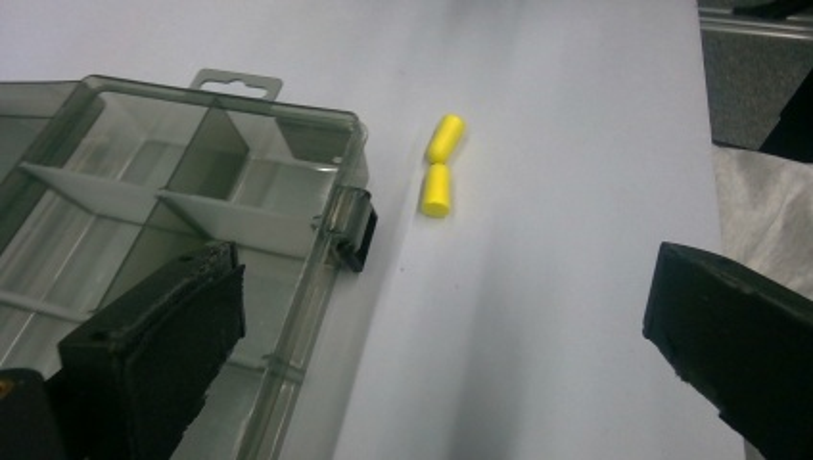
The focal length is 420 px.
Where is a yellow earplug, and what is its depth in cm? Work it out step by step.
Pixel: (449, 129)
Opposite edges: (433, 164), (457, 116)
Span in pixels = sqrt((457 - 433)^2 + (164 - 116)^2) = 54 px
Physical span ≈ 2.7 cm
Depth = focal length * physical span / span in pixels = 420 * 2.7 / 54 = 21.0 cm
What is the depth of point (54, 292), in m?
0.18
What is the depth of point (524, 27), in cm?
24.2
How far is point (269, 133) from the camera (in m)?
0.19
